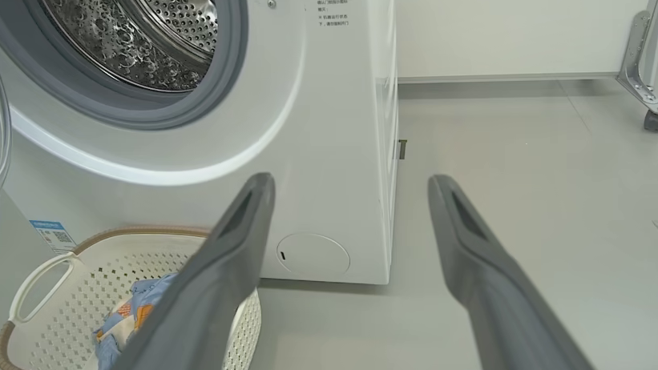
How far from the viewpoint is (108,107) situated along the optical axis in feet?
1.517

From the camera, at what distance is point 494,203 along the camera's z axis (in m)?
0.715

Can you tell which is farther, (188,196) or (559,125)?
(559,125)

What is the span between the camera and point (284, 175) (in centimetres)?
46.1

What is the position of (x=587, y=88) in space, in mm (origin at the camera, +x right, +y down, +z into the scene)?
(666, -248, 993)

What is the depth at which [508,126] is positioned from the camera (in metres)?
0.904

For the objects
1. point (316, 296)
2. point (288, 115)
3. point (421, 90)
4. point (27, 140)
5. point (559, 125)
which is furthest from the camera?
point (421, 90)

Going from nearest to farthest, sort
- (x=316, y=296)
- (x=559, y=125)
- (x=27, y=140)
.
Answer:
1. (x=27, y=140)
2. (x=316, y=296)
3. (x=559, y=125)

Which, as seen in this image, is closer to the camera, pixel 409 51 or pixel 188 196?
pixel 188 196

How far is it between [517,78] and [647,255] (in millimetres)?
522

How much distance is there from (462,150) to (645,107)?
1.526 feet

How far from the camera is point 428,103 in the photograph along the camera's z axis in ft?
3.374

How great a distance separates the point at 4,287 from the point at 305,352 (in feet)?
1.821

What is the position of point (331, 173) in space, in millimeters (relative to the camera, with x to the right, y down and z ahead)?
(2, -14, 450)

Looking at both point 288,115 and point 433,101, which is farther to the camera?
point 433,101

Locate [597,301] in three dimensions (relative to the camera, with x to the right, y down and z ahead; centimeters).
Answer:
(36.1, 15.7, 54.3)

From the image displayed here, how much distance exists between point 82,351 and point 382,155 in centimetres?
47.5

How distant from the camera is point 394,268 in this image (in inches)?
24.84

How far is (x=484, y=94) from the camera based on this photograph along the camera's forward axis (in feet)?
3.405

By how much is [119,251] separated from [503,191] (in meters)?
0.644

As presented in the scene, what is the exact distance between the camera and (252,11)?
0.359 m

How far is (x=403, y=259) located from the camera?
0.642 meters

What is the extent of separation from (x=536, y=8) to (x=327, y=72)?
0.712 m
